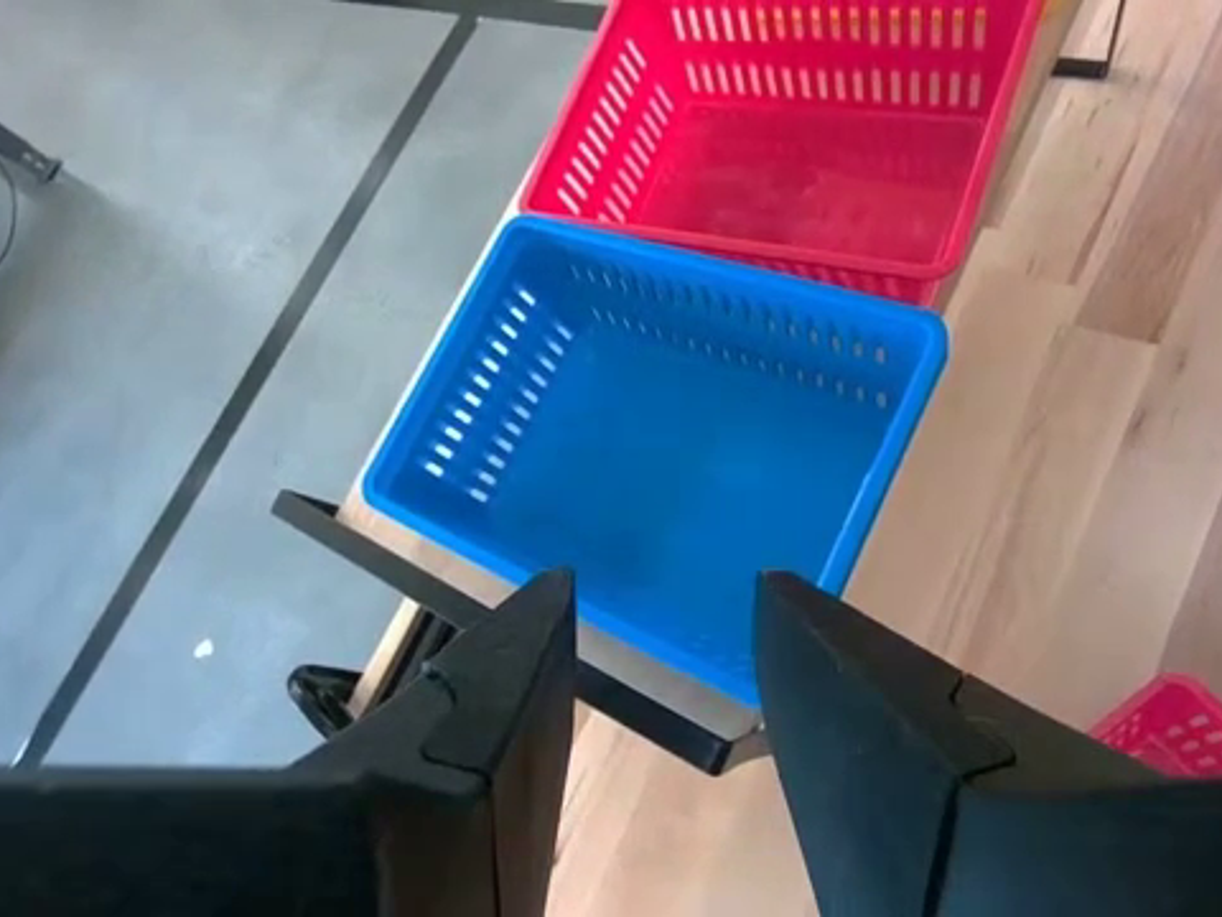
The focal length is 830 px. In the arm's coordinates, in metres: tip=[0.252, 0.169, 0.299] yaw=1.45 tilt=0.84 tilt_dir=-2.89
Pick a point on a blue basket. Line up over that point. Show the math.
Blue basket: pixel (653, 434)
Going straight down, the gripper lands at: (890, 764)
Gap right in the picture ≈ -0.059 m
Gap up in the picture ≈ 0.111 m
Picture right, in the arm's axes = (cos(yaw), sin(yaw)) = (cos(1.45), sin(1.45)) = (0.121, 0.993)
Picture up, in the arm's axes = (-sin(yaw), cos(yaw)) = (-0.993, 0.121)
Move = gap right × picture right + gap up × picture up = -0.059 × (0.121, 0.993) + 0.111 × (-0.993, 0.121) = (-0.117, -0.045) m
Goal = tip + move = (0.252, 0.169) + (-0.117, -0.045) = (0.135, 0.124) m
Distance to move = √((-0.117)² + (-0.045)²) = 0.125 m
Already lined up (within 0.02 m)? 0.125 ≥ 0.02, so no
